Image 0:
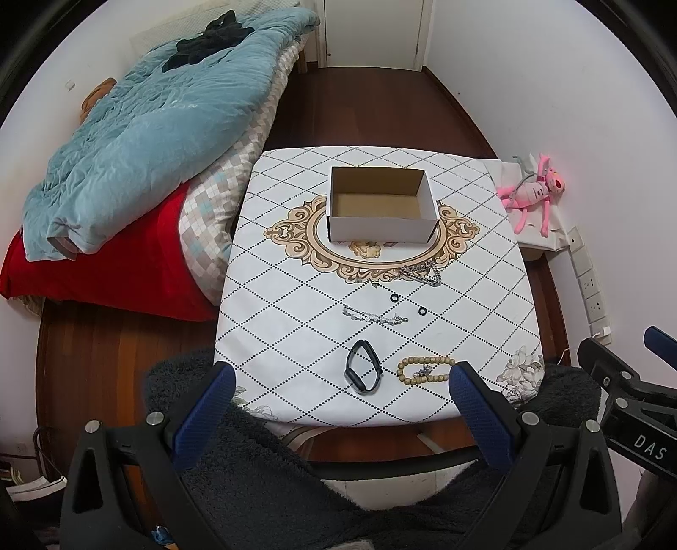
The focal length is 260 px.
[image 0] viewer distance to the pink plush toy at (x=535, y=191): 720 millimetres
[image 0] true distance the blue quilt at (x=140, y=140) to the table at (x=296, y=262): 434 millimetres
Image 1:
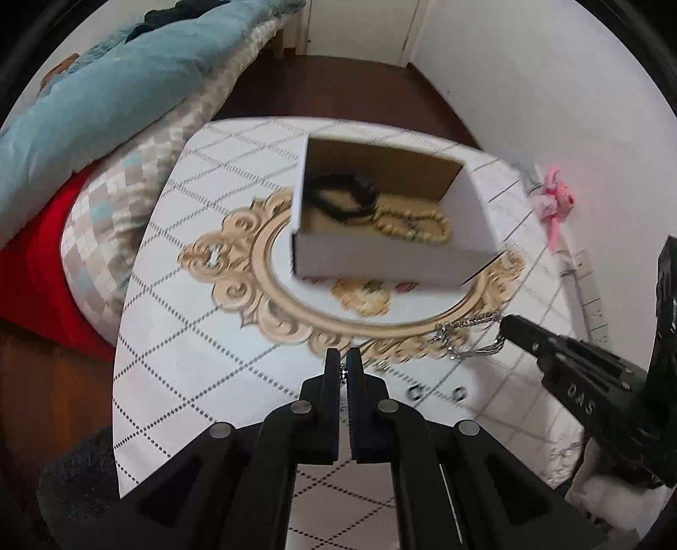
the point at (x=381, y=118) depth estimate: 1117 millimetres
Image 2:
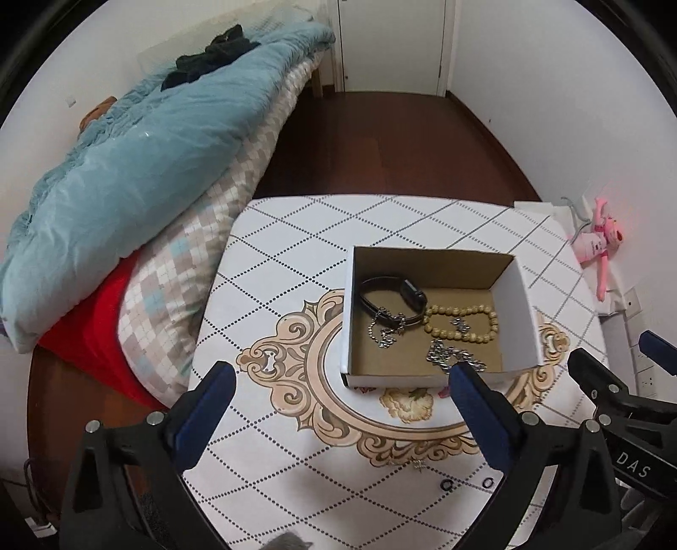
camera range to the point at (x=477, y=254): 232 millimetres
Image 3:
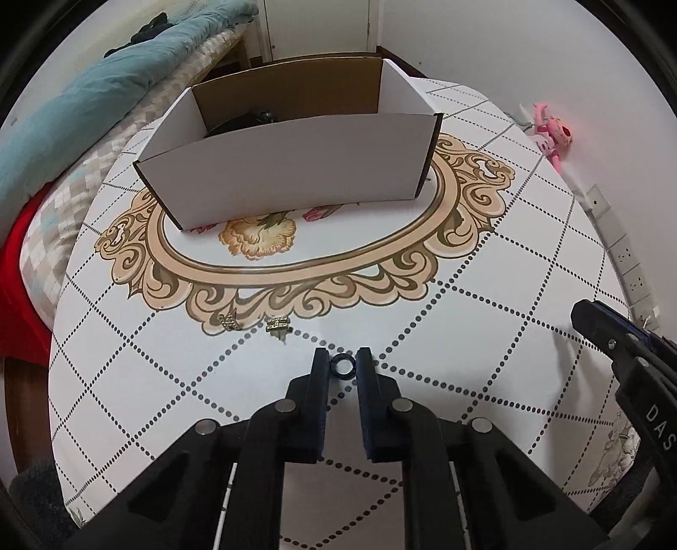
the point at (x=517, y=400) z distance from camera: 116 millimetres
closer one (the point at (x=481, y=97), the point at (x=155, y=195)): the point at (x=155, y=195)
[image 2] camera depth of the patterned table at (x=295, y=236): 341 millimetres
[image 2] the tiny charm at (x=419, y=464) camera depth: 199 millimetres
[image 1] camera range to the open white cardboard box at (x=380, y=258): 205 millimetres
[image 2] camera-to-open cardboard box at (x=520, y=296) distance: 215 millimetres
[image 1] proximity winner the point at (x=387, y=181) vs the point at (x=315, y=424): the point at (x=315, y=424)
